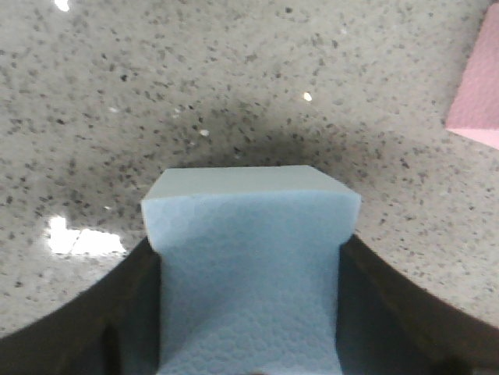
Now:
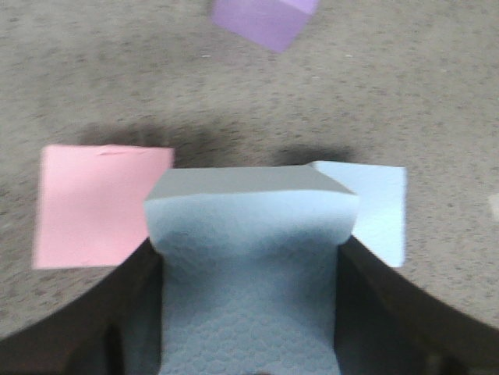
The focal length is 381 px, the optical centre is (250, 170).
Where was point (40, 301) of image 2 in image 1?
[396, 178]
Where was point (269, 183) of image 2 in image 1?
moved
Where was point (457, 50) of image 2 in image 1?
out of view
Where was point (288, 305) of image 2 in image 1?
moved
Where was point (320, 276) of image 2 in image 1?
moved
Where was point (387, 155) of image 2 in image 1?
out of view
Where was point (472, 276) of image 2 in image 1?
out of view
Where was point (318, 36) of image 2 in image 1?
out of view
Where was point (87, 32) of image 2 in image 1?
out of view
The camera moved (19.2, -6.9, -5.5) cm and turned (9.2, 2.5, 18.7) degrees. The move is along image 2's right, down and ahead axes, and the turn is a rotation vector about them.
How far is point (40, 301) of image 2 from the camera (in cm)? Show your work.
Match in image 1: (396, 178)
Lens distortion: small
Corrected for the turn = (396, 178) rotated by (-9.2, -2.5, -18.7) degrees = (383, 194)
Shift in x = 383 - 40 = 343 px
Pixels from centre = 383 - 250 = 133 px
Depth = (focal length * move right - pixels from centre * move ahead) / shift = (381 * 19.2 - 133 * (-5.5)) / 343 = (7315.2 - (-731.5)) / 343 = 8046.7 / 343 = 23.5 cm
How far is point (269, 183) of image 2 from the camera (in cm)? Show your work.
Match in image 1: it moved, so can't triangulate
Depth by eye ≈ 11.1 cm
